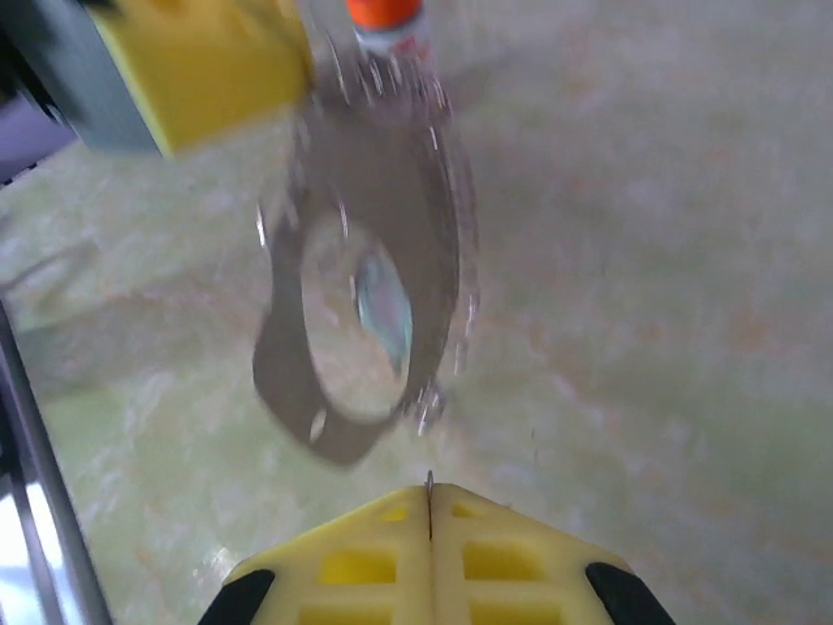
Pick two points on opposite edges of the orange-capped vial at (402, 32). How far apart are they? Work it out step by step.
Real span ~ 5.1 cm
Endpoints: (355, 32), (428, 32)
Span in the image = 428 - 355 = 73 px
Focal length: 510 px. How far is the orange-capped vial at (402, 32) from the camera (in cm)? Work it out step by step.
Distance = focal length * real span / span in the image = 510 * 5.1 / 73 = 35.6 cm
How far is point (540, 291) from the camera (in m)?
0.310
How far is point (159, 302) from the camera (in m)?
0.375
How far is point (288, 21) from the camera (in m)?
0.111
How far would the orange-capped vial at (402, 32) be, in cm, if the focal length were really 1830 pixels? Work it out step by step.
Distance = focal length * real span / span in the image = 1830 * 5.1 / 73 = 127.8 cm
